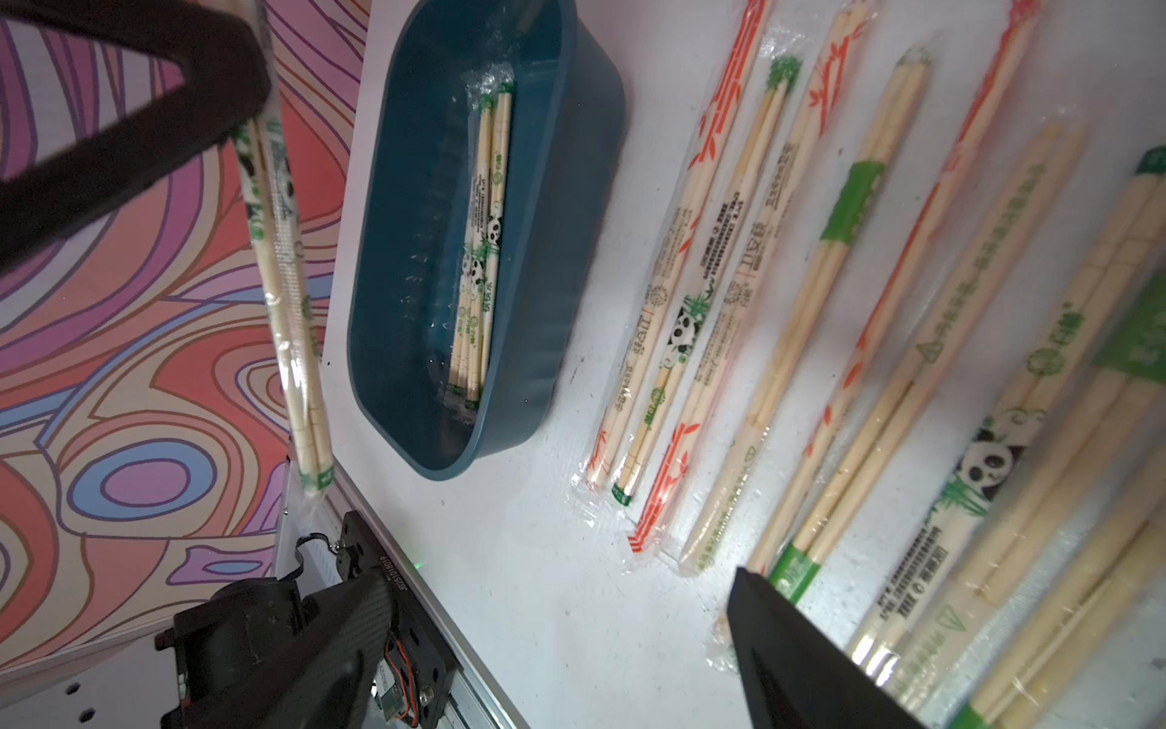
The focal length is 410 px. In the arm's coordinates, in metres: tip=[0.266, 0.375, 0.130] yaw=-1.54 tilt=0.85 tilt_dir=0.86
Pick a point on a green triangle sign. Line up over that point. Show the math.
Green triangle sign: at (945, 618)
Where the gripper would land: (727, 506)
Error right in the image ≈ 0.068 m
Error up in the image ≈ -0.024 m
Image right, in the arm's axes = (cos(yaw), sin(yaw)) = (cos(-1.54), sin(-1.54)) = (0.031, -1.000)
Image up, in the arm's axes = (-sin(yaw), cos(yaw)) = (1.000, 0.031)
Move = error right × image right + error up × image up = 0.068 × (0.031, -1.000) + (-0.024) × (1.000, 0.031) = (-0.022, -0.069) m
Goal = tip + move = (0.266, 0.375) + (-0.022, -0.069) = (0.244, 0.306) m
Length of the move = √((-0.022)² + (-0.069)²) = 0.072 m
Lined up before moving (within 0.02 m)? 0.072 ≥ 0.02, so no
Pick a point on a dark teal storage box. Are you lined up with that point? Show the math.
Dark teal storage box: at (459, 34)
Where the gripper would land: (727, 506)
Error right in the image ≈ -0.143 m
Error up in the image ≈ 0.254 m
Image right, in the arm's axes = (cos(yaw), sin(yaw)) = (cos(-1.54), sin(-1.54)) = (0.031, -1.000)
Image up, in the arm's axes = (-sin(yaw), cos(yaw)) = (1.000, 0.031)
Move = error right × image right + error up × image up = -0.143 × (0.031, -1.000) + 0.254 × (1.000, 0.031) = (0.250, 0.151) m
Goal = tip + move = (0.266, 0.375) + (0.250, 0.151) = (0.516, 0.526) m
Length of the move = √(0.250² + 0.151²) = 0.292 m
Lined up (within 0.02 m)? 0.292 ≥ 0.02, so no
